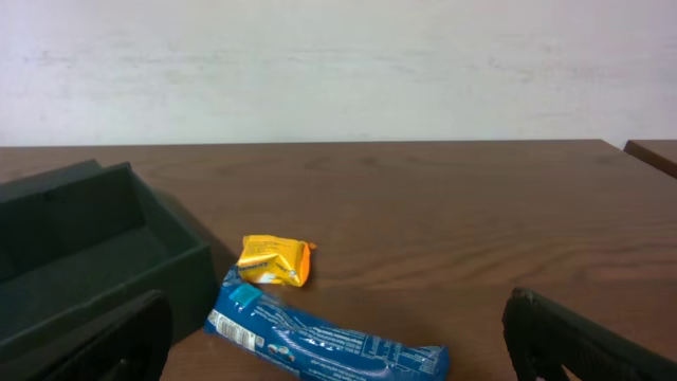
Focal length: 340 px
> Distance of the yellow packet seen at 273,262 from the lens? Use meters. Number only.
0.31
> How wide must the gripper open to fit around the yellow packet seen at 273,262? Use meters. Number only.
0.04
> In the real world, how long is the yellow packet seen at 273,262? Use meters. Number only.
0.06
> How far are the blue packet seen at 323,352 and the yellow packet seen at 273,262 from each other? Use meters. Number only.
0.11
